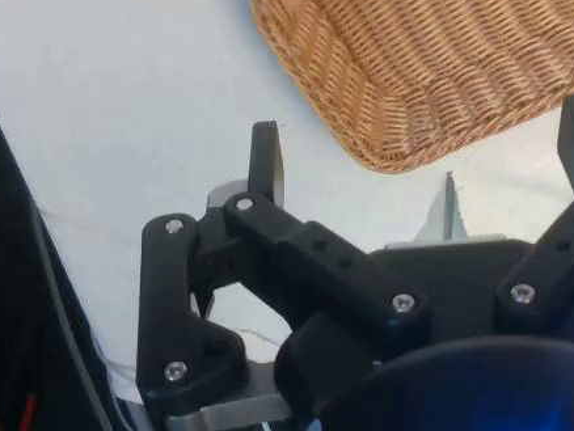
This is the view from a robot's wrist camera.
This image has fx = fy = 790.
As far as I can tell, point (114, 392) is 38 inches from the camera.
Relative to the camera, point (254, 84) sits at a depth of 25 inches.
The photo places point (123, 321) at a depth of 34 inches.
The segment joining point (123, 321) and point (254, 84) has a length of 14 inches.
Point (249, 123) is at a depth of 26 inches.
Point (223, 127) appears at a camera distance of 26 inches.
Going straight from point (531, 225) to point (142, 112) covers 14 inches.
